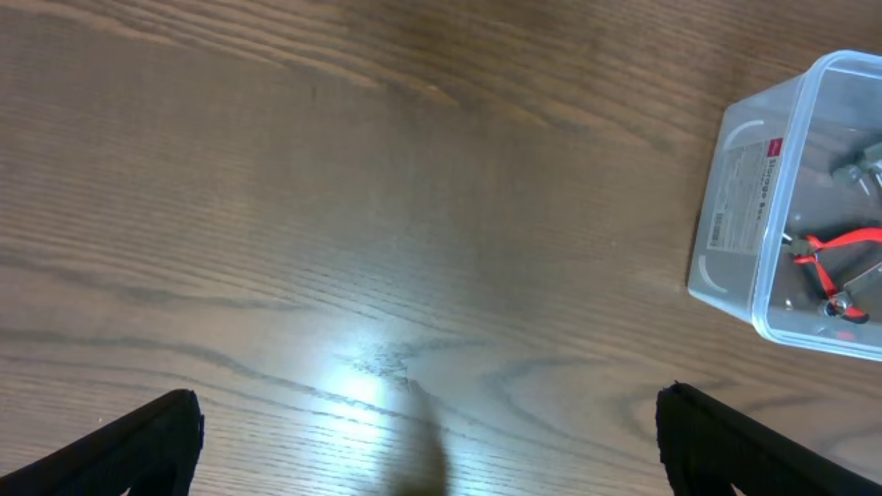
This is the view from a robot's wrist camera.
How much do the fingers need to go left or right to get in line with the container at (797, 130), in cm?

22.3cm right to line up with the container at (797, 130).

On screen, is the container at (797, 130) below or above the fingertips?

In the frame, the container at (797, 130) is above the fingertips.

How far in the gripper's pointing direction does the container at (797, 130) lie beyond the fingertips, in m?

0.215m along the approach axis.

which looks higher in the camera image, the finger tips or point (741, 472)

In the camera image, the finger tips appear higher than point (741, 472).

